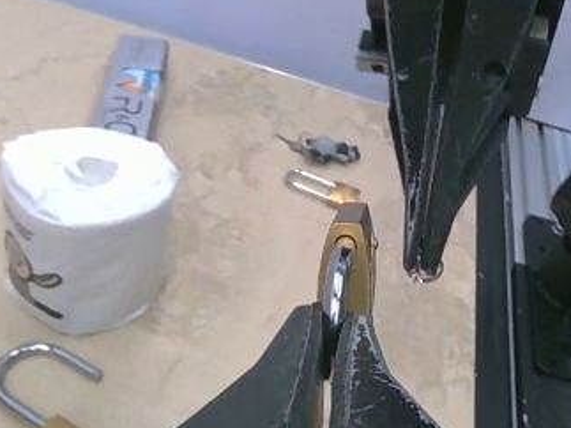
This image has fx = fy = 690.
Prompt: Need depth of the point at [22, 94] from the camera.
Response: The depth of the point at [22, 94] is 27.2 inches.

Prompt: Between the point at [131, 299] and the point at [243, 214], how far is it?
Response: The straight-line distance between the point at [243, 214] and the point at [131, 299] is 6.0 inches.

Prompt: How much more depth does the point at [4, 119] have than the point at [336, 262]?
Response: How much farther the point at [4, 119] is than the point at [336, 262] from the camera: 20.0 inches.

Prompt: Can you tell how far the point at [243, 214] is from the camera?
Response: Measured from the camera, the point at [243, 214] is 25.0 inches away.

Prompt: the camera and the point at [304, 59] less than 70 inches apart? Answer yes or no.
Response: Yes

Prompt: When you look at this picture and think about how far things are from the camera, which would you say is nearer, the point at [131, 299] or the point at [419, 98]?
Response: Comparing how far the point at [131, 299] and the point at [419, 98] are from the camera, the nearer is the point at [419, 98].

